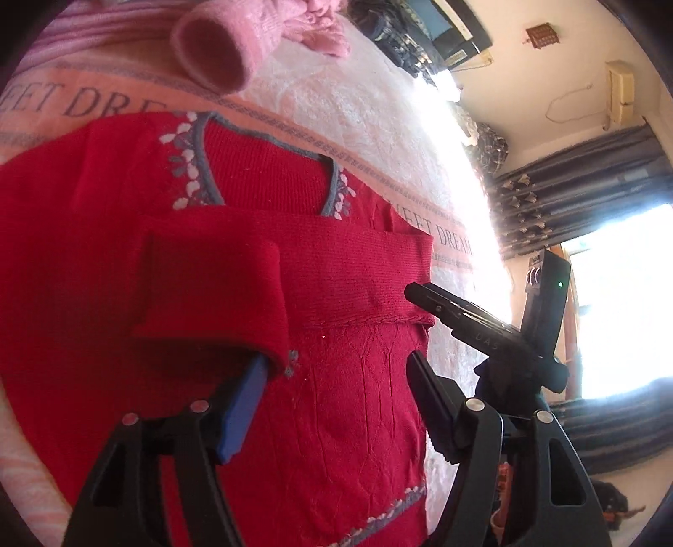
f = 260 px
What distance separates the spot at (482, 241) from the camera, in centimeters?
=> About 73.0 cm.
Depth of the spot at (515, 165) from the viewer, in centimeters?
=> The camera is 208.0 cm from the spot at (515, 165).
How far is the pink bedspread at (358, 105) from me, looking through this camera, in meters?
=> Its depth is about 0.401 m.
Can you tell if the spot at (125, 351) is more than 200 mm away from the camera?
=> No
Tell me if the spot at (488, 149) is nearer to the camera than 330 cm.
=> Yes
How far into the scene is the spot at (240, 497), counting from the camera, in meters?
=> That's 0.139 m.
